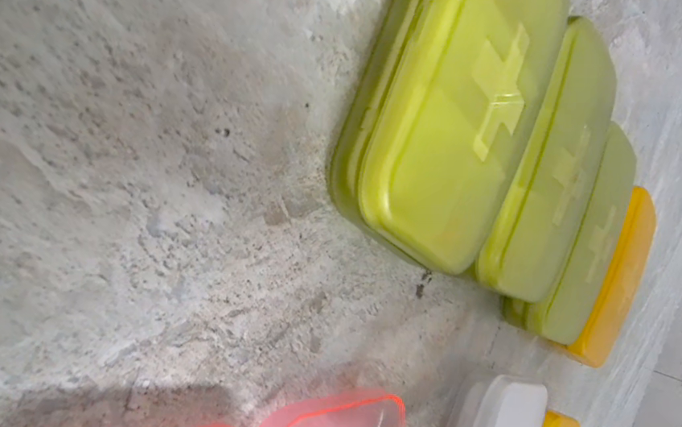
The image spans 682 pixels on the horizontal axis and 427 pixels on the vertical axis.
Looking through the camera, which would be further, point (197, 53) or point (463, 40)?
point (463, 40)

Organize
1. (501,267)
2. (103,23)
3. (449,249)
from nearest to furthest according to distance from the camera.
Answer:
1. (103,23)
2. (449,249)
3. (501,267)

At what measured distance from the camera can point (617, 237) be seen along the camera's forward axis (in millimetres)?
299

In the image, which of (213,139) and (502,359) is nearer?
(213,139)

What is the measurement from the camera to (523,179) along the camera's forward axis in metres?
0.200

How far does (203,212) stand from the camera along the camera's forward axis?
0.114 meters

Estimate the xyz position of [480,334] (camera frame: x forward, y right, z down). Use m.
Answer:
(0.252, 0.059, 0.052)

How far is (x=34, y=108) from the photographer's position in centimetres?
8.2

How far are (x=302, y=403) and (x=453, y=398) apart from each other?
10.9 centimetres

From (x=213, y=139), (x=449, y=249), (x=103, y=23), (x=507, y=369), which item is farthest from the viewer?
(x=507, y=369)

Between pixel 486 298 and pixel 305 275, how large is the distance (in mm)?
126

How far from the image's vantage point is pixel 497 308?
0.262m

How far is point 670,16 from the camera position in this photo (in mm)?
362

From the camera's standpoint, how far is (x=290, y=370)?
0.150 metres

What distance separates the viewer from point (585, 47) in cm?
21.2

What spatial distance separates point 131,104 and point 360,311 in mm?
101

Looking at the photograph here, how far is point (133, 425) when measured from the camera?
0.110 meters

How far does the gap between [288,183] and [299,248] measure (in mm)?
18

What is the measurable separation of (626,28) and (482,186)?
7.21 inches

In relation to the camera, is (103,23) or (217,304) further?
(217,304)

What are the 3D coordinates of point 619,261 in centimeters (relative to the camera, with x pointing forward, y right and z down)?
(32.5, 14.6, 2.6)

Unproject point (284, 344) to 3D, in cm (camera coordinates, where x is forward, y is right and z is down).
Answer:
(14.6, -1.7, 3.4)

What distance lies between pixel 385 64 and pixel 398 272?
68 mm
